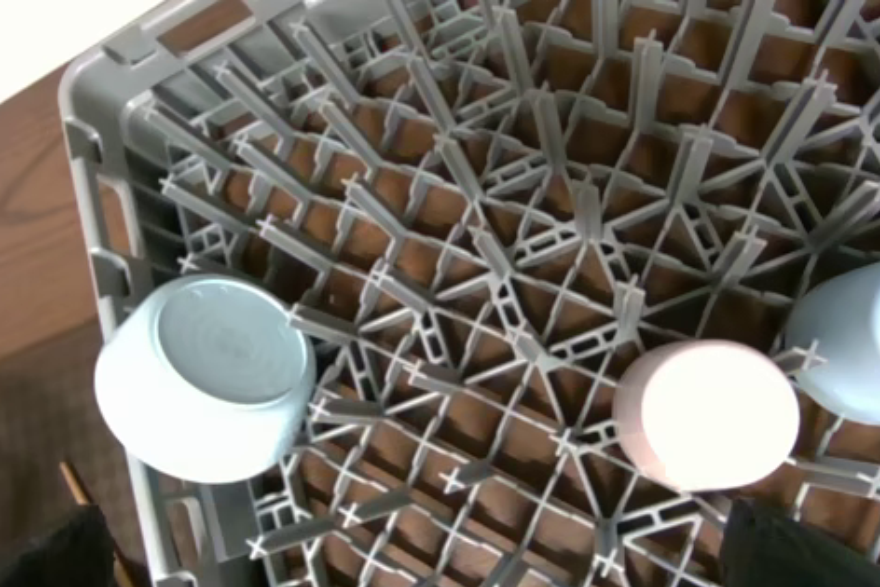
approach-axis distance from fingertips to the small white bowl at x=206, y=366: 7.5 inches
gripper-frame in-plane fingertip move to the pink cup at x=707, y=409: Right: 4.5 inches, down: 2.2 inches
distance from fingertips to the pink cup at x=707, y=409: 7.3 inches
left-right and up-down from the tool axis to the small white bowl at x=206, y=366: Left: 4.2 inches, down: 2.7 inches
